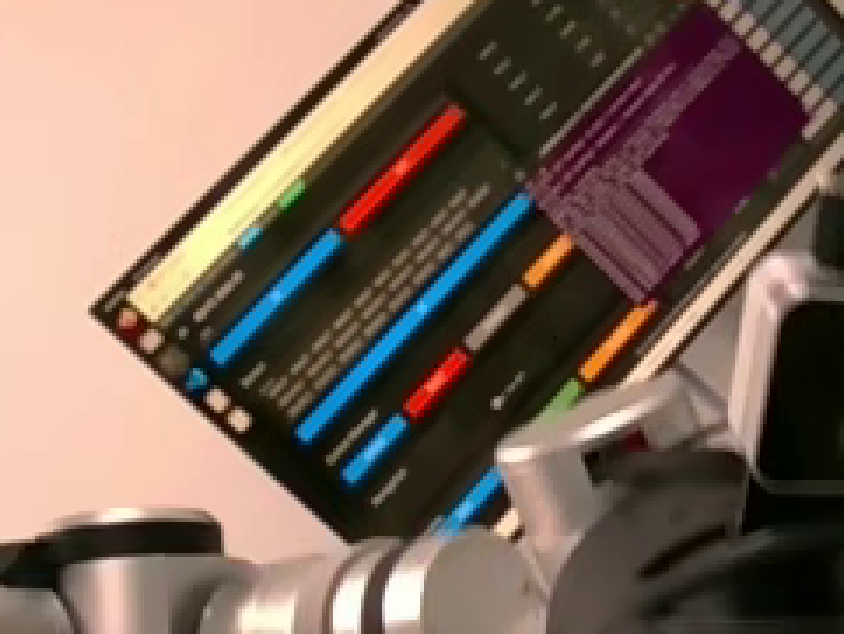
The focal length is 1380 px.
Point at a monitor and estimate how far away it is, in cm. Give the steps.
Location: (523, 190)
Edge pixels: (357, 50), (650, 351)
Apparent size = √((650 - 357)² + (351 - 50)²) = 420 px
True size ≈ 59.5 cm
Depth = focal length · true size / apparent size = 1380 · 59.5 / 420 = 195.5 cm
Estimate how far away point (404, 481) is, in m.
1.901
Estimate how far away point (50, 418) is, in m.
2.482
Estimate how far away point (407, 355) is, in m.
1.918
